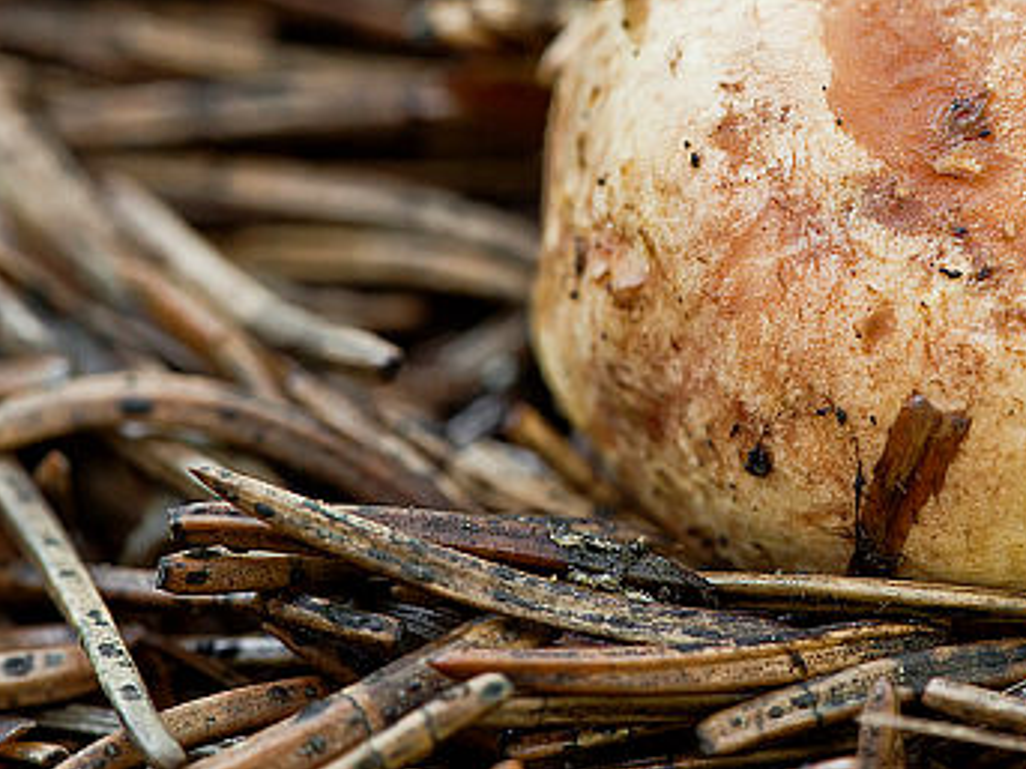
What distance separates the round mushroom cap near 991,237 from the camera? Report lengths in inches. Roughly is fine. 3
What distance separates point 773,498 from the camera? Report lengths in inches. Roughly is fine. 3
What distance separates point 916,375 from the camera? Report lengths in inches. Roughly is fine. 3
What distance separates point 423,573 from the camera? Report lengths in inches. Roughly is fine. 3
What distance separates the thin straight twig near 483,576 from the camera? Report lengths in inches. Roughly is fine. 3
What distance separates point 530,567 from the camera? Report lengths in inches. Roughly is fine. 3
